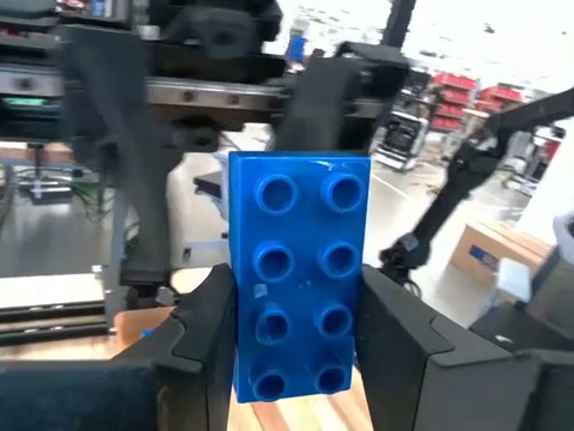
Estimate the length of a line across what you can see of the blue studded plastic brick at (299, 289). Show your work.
True size ≈ 6.4 cm
Edges: (299, 153), (299, 395)
Size in the image = 395 - 153 = 242 px
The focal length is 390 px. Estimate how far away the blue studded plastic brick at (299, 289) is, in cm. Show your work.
Depth = focal length × true size / size in the image = 390 × 6.4 / 242 = 10.3 cm
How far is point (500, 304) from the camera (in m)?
1.543
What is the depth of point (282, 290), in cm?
9.9
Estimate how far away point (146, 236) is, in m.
0.154
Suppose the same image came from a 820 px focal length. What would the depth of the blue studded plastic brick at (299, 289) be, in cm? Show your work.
Depth = focal length × true size / size in the image = 820 × 6.4 / 242 = 21.7 cm
